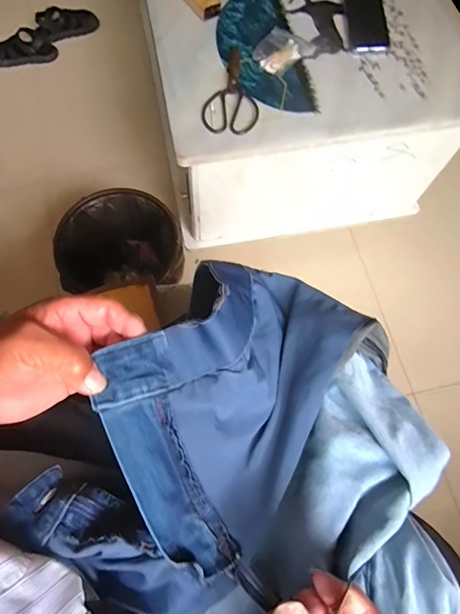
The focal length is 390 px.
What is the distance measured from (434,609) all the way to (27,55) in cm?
161.9

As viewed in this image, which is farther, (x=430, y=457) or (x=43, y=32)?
(x=43, y=32)

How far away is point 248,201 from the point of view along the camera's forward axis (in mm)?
890

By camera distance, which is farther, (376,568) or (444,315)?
(444,315)

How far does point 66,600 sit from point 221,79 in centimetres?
78.8

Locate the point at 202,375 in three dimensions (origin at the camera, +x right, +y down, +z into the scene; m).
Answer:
(-0.023, 0.056, 0.312)

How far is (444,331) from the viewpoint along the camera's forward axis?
42.41 inches

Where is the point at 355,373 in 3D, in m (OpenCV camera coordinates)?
(0.112, 0.060, 0.351)

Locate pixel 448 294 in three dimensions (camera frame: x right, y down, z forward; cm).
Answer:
(62.8, -3.3, 115.5)

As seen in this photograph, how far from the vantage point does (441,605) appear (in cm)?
29.4

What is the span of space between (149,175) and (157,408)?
1.193 m

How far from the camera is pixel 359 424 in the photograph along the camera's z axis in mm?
331

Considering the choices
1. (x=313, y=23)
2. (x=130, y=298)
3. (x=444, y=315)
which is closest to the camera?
(x=130, y=298)

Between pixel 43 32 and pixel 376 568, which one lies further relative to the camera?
pixel 43 32

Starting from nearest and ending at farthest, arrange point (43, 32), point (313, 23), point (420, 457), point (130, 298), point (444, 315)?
point (420, 457) → point (130, 298) → point (313, 23) → point (444, 315) → point (43, 32)

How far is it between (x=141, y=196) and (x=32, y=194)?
0.514m

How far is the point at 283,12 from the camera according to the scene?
827 mm

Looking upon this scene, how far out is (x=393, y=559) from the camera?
0.318 m

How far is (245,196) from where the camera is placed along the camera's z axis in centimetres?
88.7

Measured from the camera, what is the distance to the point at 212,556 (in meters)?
0.286

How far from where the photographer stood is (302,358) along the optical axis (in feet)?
1.174

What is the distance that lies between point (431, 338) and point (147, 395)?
97.7cm

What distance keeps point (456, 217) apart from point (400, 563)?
1261 mm
